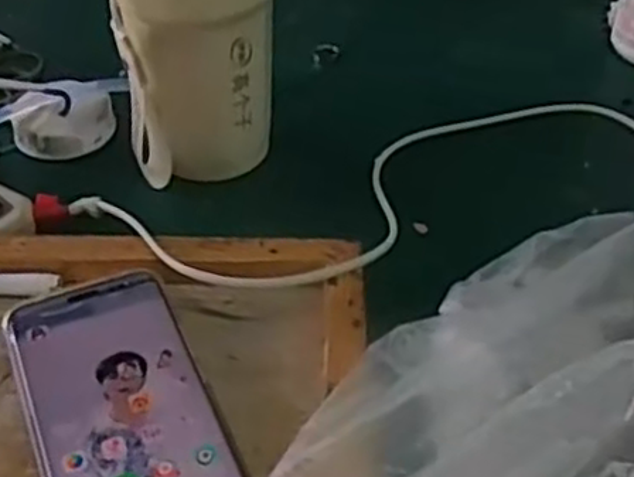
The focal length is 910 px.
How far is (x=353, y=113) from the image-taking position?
1.939 ft

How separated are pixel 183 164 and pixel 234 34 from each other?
91mm

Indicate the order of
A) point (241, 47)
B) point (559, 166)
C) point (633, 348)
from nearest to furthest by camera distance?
point (633, 348)
point (241, 47)
point (559, 166)

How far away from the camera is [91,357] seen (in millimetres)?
409

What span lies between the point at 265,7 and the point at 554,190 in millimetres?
194

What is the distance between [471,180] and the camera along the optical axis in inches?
21.07

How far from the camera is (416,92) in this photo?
2.005ft

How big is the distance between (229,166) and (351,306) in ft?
0.48

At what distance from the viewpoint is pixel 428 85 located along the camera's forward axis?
0.62m

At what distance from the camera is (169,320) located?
1.407ft

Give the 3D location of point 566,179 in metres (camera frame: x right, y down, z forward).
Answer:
(0.143, -0.034, 0.536)

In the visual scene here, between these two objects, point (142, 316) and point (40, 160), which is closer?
point (142, 316)

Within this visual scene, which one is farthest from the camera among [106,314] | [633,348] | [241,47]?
[241,47]

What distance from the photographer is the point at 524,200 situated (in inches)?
20.62

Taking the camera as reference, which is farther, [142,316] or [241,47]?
[241,47]

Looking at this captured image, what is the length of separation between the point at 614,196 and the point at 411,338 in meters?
0.23

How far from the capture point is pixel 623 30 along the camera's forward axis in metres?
0.62

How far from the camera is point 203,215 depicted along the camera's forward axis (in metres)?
0.53

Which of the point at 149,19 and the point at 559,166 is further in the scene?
the point at 559,166

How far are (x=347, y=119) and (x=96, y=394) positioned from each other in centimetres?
26.8

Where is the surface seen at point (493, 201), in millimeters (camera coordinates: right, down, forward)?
(99, -21, 524)

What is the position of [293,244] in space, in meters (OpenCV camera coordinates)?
(-0.012, 0.003, 0.466)

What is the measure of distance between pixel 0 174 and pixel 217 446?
0.878 feet
